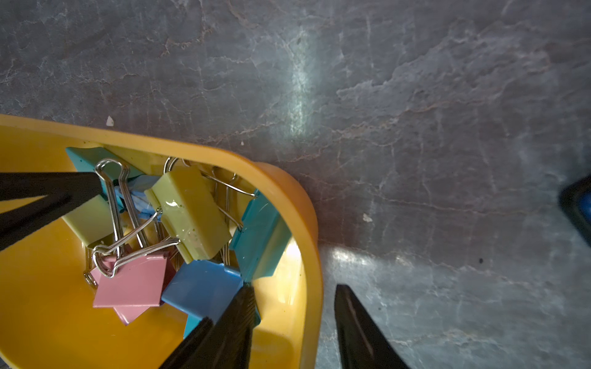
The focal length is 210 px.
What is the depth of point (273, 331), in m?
0.16
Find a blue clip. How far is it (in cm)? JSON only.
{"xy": [259, 244], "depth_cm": 11.8}
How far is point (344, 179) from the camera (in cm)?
13.1
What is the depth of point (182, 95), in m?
0.15
